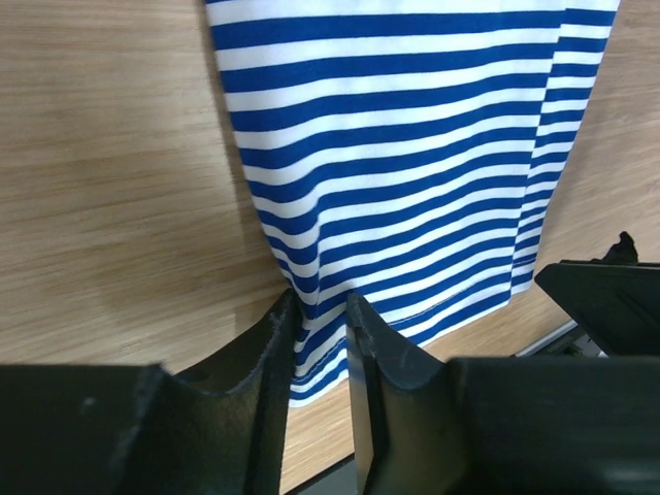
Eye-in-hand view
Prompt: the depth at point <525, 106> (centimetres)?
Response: 15.7cm

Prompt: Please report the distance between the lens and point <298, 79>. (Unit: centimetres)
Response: 10.4cm

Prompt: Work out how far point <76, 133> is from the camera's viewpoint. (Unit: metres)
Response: 0.092m

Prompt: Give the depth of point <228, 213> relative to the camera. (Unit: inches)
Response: 4.8in

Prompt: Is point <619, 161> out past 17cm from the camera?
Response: Yes

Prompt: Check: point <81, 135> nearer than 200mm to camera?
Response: Yes

